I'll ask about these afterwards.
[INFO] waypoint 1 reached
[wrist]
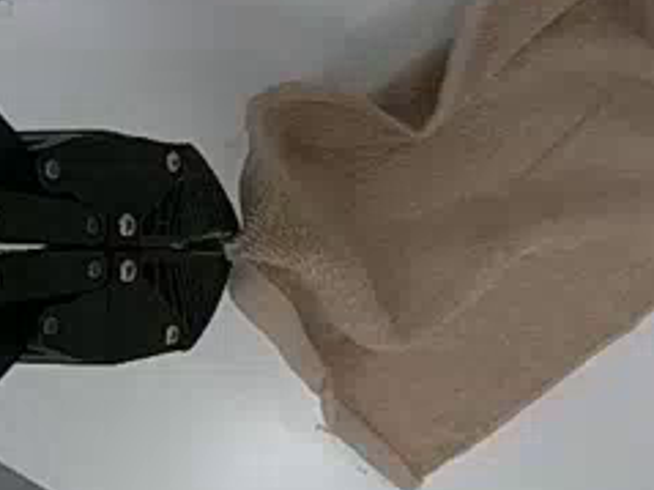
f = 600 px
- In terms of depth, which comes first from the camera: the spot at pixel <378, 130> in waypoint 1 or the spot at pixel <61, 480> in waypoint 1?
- the spot at pixel <378, 130> in waypoint 1
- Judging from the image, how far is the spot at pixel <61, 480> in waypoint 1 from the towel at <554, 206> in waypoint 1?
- approximately 32.2 centimetres
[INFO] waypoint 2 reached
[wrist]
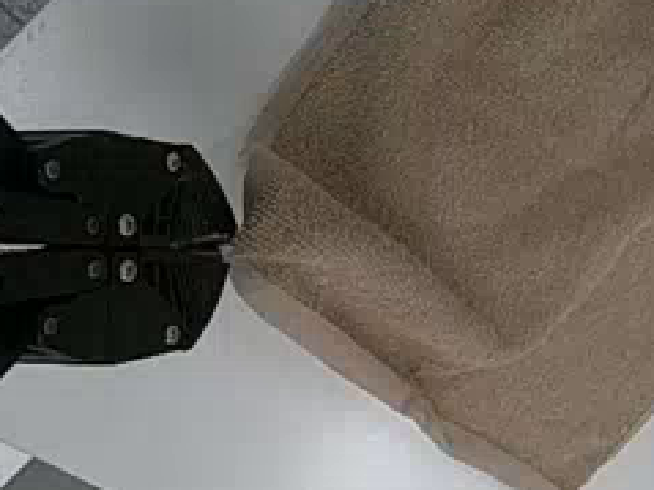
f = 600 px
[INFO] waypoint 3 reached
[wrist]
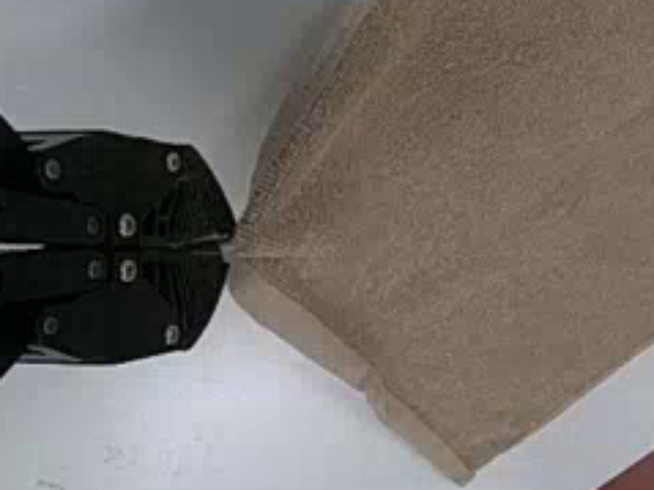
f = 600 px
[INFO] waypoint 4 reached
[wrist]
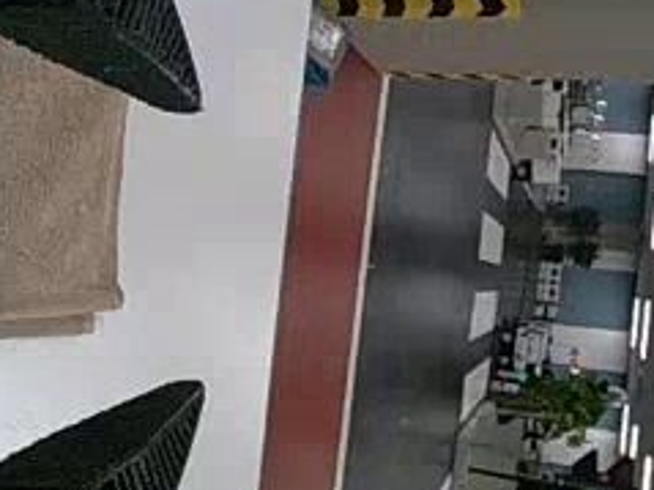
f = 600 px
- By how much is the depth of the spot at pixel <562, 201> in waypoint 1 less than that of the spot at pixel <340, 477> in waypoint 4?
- 288.3 centimetres
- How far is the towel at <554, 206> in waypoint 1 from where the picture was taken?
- approximately 32.0 centimetres
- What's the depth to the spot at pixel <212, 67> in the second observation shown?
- approximately 24.2 centimetres
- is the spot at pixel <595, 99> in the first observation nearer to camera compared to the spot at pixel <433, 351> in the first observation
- yes
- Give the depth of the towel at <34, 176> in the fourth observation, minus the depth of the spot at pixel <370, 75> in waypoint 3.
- 6.8 centimetres
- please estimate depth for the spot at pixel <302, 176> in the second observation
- approximately 23.1 centimetres
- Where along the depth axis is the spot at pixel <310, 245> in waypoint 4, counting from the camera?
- approximately 265.0 centimetres
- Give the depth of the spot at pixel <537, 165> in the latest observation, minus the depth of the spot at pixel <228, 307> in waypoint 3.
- 867.4 centimetres
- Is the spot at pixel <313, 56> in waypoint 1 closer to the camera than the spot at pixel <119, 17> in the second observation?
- no
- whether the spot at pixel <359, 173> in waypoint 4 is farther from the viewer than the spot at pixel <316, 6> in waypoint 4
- yes
